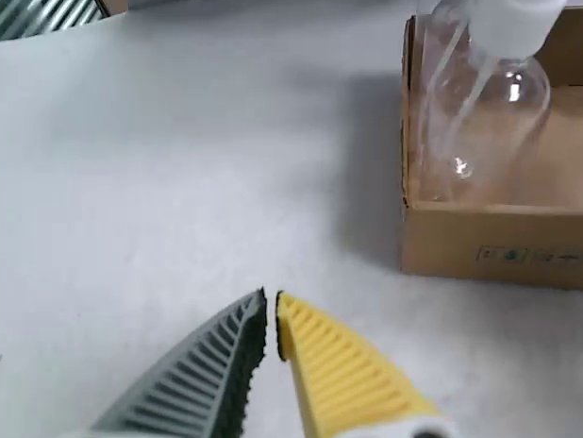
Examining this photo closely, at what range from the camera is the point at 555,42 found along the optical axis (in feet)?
0.826

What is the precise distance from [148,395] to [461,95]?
5.91 inches

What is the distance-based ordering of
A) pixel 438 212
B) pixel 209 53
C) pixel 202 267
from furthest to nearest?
pixel 209 53 → pixel 202 267 → pixel 438 212

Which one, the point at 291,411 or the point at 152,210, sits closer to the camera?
the point at 291,411

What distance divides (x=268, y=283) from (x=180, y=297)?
0.047 m

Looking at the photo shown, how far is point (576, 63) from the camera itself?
0.850ft

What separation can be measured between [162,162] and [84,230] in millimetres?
67

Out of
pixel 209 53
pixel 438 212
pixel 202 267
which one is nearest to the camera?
pixel 438 212

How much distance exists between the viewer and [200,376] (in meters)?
0.094

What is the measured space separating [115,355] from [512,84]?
21.0 centimetres

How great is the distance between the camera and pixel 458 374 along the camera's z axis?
0.185m

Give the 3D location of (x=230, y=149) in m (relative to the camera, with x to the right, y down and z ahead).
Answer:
(-0.042, -0.048, 0.293)

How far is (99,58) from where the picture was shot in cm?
39.3

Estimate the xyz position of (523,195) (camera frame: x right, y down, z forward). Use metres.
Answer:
(0.126, -0.013, 0.233)

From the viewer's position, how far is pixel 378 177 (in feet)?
0.852

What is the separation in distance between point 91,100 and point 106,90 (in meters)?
0.015

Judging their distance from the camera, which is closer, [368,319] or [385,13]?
[368,319]

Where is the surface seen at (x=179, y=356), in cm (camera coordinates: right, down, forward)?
(-2.6, 3.2, 10.0)

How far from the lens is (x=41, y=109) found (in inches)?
13.96

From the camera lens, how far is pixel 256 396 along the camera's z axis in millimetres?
190

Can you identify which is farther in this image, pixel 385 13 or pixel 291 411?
pixel 385 13

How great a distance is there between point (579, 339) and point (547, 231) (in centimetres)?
5.9

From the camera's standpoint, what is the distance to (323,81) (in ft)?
1.070
